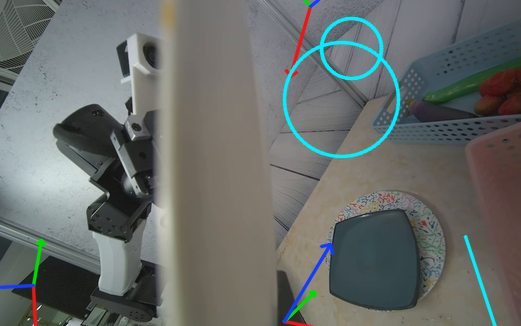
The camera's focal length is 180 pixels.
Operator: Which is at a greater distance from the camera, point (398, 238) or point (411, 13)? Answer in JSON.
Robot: {"result": "point (411, 13)"}
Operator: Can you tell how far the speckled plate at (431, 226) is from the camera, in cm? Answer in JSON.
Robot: {"result_cm": 32.4}
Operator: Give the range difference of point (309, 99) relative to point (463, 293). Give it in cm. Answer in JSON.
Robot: {"result_cm": 50.8}
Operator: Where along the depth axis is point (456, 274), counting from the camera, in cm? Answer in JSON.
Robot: {"result_cm": 27.2}
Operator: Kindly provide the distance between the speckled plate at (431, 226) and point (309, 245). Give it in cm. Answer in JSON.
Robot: {"result_cm": 31.6}
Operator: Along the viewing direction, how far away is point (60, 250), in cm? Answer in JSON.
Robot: {"result_cm": 61.8}
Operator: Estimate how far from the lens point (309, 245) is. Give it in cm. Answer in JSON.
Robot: {"result_cm": 57.3}
